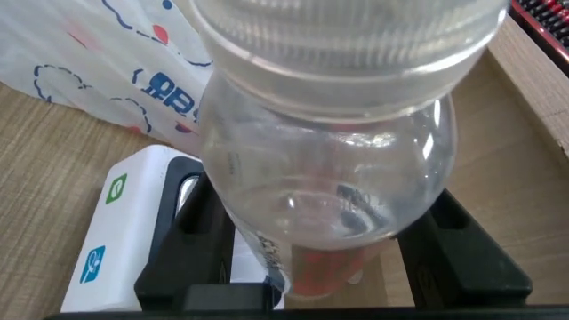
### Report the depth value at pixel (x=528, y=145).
The camera is 8.6 inches from pixel (x=528, y=145).

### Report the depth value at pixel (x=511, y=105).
The camera is 9.3 inches from pixel (x=511, y=105).

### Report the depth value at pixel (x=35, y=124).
The camera is 7.6 inches from pixel (x=35, y=124).

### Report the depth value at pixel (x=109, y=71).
The camera is 7.7 inches from pixel (x=109, y=71).

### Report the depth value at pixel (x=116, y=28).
The camera is 6.9 inches from pixel (x=116, y=28).

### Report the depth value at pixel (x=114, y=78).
The camera is 7.9 inches from pixel (x=114, y=78).

